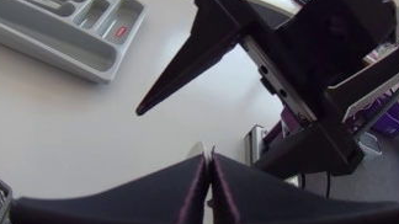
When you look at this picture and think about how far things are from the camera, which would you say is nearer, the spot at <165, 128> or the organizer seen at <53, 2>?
The spot at <165, 128>.

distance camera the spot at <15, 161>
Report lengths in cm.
30.0 centimetres.

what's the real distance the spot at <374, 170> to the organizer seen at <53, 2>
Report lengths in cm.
233.9 centimetres.

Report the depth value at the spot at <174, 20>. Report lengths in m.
0.678 metres.

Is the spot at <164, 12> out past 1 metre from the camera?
No.

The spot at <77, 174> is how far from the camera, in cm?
33.3 centimetres.

